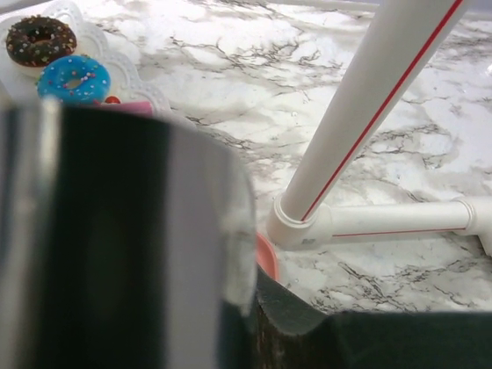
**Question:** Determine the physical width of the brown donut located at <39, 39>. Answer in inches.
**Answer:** ~2.4in

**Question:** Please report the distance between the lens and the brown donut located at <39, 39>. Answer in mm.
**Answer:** ~307mm

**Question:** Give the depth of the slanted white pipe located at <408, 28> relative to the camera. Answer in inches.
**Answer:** ~4.4in

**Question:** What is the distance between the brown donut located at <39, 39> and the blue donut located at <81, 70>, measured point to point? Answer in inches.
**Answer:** ~2.1in

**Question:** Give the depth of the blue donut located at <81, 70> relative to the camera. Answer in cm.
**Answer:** ~29.8cm

